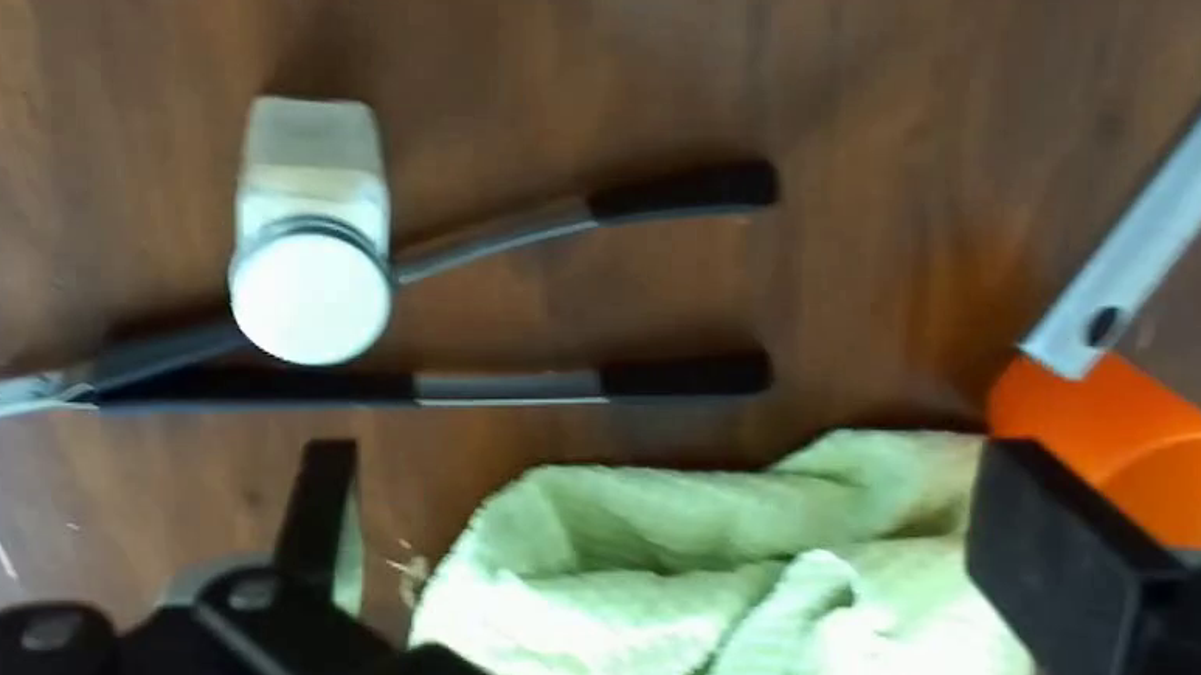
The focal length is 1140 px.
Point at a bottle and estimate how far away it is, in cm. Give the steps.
Location: (314, 213)
Opposite edges: (236, 227), (388, 236)
Size in the image = sqrt((388 - 236)^2 + (236 - 227)^2) = 152 px
True size ≈ 4.3 cm
Depth = focal length * true size / size in the image = 1140 * 4.3 / 152 = 32.2 cm
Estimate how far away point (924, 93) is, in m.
0.418
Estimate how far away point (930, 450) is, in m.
0.496
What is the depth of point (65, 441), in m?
0.463
